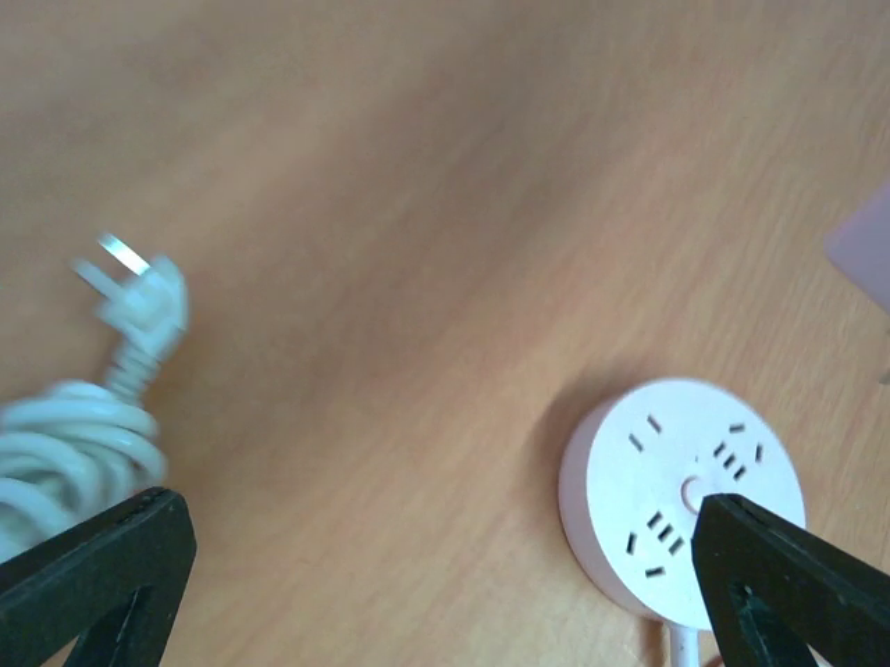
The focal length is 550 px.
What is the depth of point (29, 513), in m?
0.165
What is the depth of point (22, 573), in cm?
6.4
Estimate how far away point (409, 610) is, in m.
0.215
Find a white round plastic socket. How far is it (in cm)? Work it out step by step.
Pixel: (677, 441)
Endpoints: (594, 581), (751, 410)
Apparent size = sqrt((751 - 594)**2 + (581 - 410)**2) = 232 px
Actual size ~ 10.2 cm
Depth = focal length * actual size / apparent size = 550 * 10.2 / 232 = 24.2 cm
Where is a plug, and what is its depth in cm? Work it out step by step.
Pixel: (146, 306)
Endpoints: (109, 324), (167, 259)
Apparent size = sqrt((167 - 109)**2 + (324 - 259)**2) = 87 px
Actual size ~ 3.3 cm
Depth = focal length * actual size / apparent size = 550 * 3.3 / 87 = 20.9 cm
